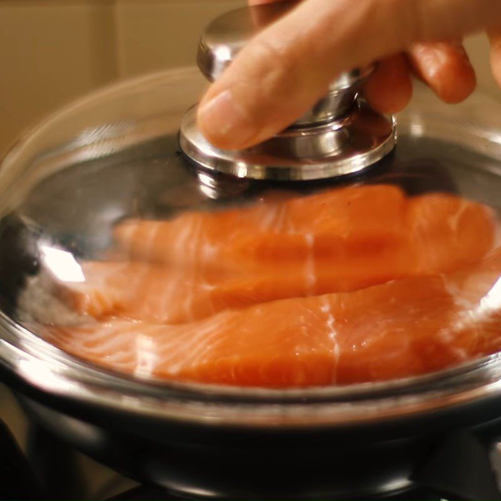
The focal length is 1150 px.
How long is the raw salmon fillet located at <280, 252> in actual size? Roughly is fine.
About 150 mm.
